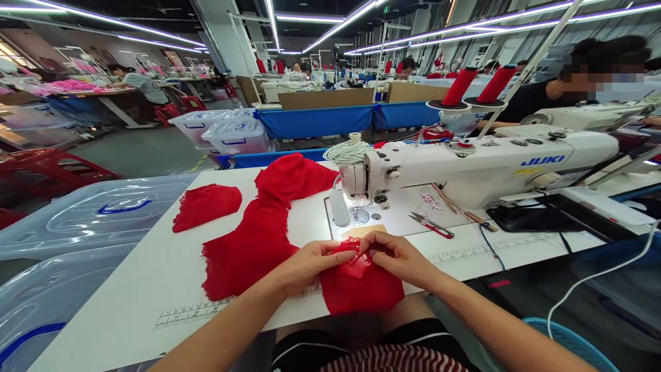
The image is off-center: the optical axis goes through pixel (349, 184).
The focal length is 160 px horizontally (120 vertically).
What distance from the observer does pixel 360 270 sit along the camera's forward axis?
248 mm

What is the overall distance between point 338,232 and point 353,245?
111mm

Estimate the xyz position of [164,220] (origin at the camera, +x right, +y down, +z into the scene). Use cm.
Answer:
(-45.4, 11.6, 40.4)

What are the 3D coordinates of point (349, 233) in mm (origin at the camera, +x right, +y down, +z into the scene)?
(1, 145, 368)

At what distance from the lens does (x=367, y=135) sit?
2.324 meters

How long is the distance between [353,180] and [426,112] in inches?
89.35

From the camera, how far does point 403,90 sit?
1631 millimetres

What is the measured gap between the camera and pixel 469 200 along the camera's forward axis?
412mm

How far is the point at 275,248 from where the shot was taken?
30.5cm

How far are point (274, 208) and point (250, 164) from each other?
50.9cm

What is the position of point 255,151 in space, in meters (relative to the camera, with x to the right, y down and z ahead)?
(-0.795, -0.379, 1.405)

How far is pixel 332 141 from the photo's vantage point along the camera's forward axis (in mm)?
2034

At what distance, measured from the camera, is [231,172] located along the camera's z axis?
58.2 cm

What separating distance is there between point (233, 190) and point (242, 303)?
0.392m

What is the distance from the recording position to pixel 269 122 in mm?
1476

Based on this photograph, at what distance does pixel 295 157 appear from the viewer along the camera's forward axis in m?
0.475
